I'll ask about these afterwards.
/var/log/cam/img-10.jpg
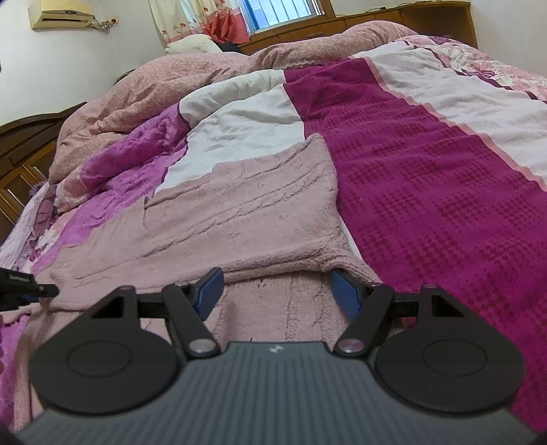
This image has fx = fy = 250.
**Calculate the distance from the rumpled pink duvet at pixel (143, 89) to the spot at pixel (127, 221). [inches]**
24.2 inches

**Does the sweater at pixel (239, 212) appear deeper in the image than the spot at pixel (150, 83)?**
no

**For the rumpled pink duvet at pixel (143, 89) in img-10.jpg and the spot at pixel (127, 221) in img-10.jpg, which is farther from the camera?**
the rumpled pink duvet at pixel (143, 89) in img-10.jpg

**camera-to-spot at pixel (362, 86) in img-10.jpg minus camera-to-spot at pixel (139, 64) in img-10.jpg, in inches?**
-67.9 inches

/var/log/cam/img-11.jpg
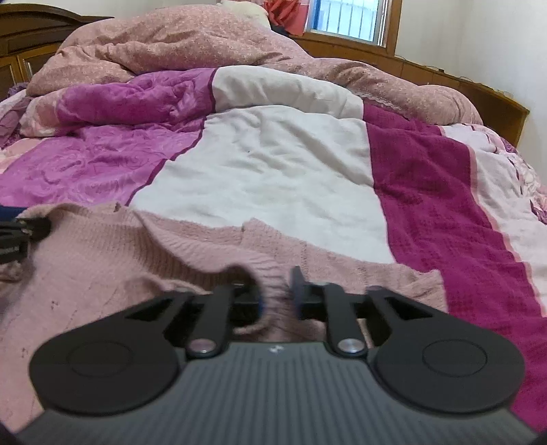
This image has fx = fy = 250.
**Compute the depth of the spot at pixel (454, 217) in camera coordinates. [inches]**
10.6 inches

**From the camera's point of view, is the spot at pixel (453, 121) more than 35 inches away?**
no

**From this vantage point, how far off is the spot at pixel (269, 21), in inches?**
66.4 inches

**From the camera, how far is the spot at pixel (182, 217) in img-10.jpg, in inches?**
11.2 inches

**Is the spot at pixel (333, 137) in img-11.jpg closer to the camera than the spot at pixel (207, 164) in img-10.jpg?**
yes

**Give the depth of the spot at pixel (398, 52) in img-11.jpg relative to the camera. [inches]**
76.9 inches

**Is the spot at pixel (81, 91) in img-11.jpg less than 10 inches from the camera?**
no

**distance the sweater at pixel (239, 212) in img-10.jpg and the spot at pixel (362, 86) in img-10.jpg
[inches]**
13.9 inches

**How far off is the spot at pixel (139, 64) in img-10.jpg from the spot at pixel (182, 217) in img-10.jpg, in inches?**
111.6 inches

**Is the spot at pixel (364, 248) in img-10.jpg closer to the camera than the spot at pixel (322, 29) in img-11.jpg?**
yes

